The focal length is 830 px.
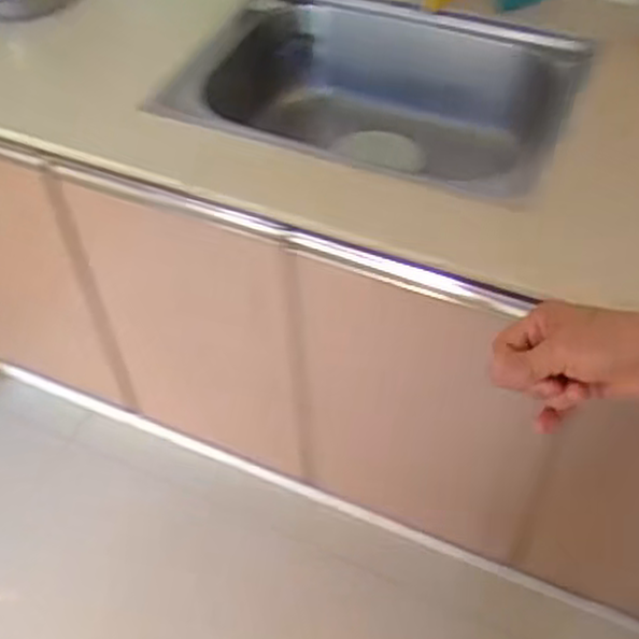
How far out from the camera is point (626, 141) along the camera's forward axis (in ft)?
3.85

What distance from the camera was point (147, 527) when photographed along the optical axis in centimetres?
178.3

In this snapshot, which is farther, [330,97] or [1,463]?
[1,463]

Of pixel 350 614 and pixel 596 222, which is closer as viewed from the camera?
pixel 596 222

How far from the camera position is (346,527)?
163.5 cm

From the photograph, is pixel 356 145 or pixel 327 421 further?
pixel 327 421

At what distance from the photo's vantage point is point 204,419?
1.62 metres

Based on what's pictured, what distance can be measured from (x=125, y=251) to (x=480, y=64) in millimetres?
643

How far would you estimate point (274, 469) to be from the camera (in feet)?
5.39

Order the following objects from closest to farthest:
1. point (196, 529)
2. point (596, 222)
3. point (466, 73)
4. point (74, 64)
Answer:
1. point (596, 222)
2. point (466, 73)
3. point (74, 64)
4. point (196, 529)

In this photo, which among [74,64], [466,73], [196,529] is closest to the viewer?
[466,73]

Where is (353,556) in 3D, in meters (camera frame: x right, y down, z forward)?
(0.063, 0.445, 1.551)

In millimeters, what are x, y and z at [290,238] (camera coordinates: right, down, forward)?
(-36, -103, 1057)

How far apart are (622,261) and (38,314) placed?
1.06 m

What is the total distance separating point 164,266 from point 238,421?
0.39 meters

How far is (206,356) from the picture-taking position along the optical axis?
4.840 ft

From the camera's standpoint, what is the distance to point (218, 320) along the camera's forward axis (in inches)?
54.52

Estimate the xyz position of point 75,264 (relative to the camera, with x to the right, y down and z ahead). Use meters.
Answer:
(-0.412, -0.093, 1.401)

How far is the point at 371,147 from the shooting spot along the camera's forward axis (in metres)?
1.34

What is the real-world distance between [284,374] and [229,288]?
204 millimetres

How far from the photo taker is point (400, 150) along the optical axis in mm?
1346

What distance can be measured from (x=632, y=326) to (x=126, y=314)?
42.14 inches

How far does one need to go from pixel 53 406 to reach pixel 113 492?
0.804 feet
